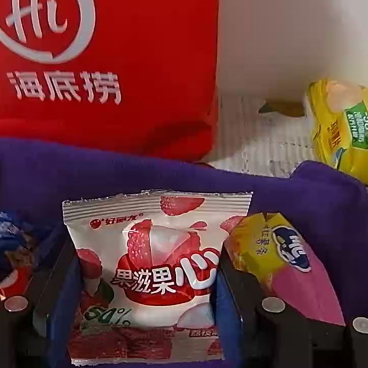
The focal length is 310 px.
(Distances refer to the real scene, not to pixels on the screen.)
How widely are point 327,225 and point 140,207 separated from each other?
0.165m

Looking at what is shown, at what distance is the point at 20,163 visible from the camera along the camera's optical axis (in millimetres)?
243

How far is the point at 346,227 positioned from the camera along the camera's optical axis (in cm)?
20.2

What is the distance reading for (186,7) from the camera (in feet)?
0.502

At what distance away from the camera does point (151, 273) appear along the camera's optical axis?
9.7 cm

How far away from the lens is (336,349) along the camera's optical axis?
0.068 m

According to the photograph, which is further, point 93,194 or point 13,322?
point 93,194

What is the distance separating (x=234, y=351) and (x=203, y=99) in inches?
6.71

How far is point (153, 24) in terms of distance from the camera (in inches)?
6.38

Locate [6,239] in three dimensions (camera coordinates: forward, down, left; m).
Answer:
(0.207, 0.045, 0.133)

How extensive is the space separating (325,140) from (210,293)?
0.209 metres

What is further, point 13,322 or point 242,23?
point 242,23

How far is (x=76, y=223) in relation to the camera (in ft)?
0.317

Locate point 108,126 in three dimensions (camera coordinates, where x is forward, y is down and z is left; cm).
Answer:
(23.5, -4.5, 5.8)

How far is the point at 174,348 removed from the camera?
10.1cm

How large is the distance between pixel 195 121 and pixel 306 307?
14.8 centimetres

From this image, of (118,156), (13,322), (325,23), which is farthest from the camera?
(325,23)
